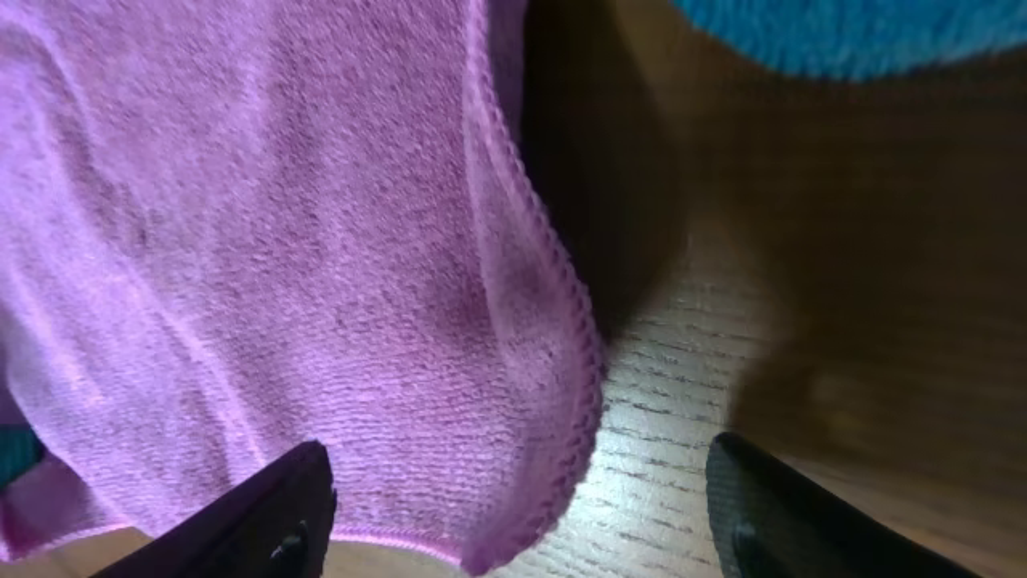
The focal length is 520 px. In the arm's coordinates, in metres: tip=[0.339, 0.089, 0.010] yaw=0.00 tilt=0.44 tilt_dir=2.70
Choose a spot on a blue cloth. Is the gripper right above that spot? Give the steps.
Blue cloth: pixel (825, 39)
Spot straight below the gripper: (528, 449)
Error right in the picture ≈ 0.043 m
Error up in the picture ≈ 0.073 m
Picture right, in the arm's axes = (cos(yaw), sin(yaw)) = (cos(0.00), sin(0.00)) = (1.000, 0.000)
Picture up, in the arm's axes = (-sin(yaw), cos(yaw)) = (0.000, 1.000)
Move = error right × picture right + error up × picture up = 0.043 × (1.000, 0.000) + 0.073 × (0.000, 1.000) = (0.043, 0.073) m
Target = tip + move = (0.339, 0.089) + (0.043, 0.073) = (0.382, 0.162) m
Distance to move = √(0.043² + 0.073²) = 0.085 m
Lined up (within 0.02 m)? 0.085 ≥ 0.02, so no
